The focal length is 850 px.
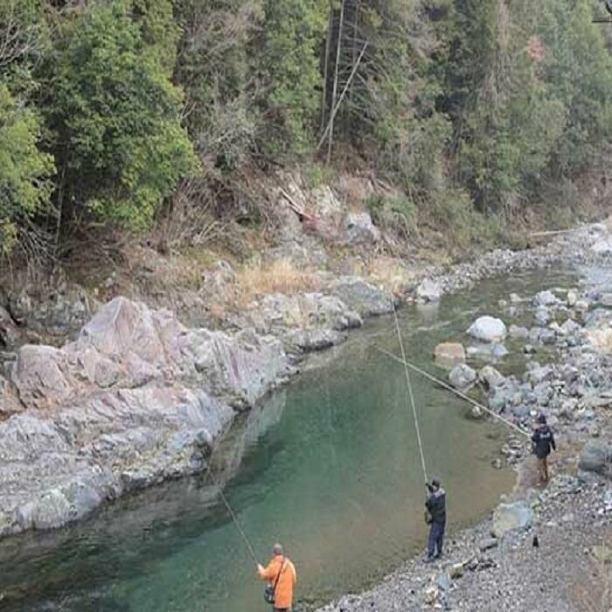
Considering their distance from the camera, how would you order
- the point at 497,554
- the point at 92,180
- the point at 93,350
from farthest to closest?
1. the point at 92,180
2. the point at 93,350
3. the point at 497,554

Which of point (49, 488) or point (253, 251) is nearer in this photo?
point (49, 488)

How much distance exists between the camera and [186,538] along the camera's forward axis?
1552 centimetres

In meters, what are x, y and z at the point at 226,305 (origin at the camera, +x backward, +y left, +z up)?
(-28.00, 2.62, 0.01)

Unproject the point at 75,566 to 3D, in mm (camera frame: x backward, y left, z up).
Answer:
(-14352, 3905, -4424)

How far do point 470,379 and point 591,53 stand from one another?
4588 centimetres

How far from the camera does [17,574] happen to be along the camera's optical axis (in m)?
14.0

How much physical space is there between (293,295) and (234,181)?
6.47 m

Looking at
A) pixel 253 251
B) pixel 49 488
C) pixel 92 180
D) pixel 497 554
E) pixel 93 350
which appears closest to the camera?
pixel 497 554

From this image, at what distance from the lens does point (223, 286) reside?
28781 mm

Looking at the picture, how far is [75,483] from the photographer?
53.2ft

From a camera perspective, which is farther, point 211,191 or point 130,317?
point 211,191

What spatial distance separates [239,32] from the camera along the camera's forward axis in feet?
98.5

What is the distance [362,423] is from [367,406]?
1.39 meters

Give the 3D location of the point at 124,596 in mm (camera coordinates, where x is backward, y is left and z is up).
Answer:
(-13547, 2903, -4651)

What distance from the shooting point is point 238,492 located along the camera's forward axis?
57.3ft

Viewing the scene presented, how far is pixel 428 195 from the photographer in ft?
147

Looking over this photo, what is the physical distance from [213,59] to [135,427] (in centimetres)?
1649

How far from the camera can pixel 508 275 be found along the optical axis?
135 ft

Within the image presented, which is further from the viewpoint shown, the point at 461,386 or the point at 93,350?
the point at 461,386

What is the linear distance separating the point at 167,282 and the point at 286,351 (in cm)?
447

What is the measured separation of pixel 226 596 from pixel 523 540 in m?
4.76

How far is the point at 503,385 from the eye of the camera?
906 inches
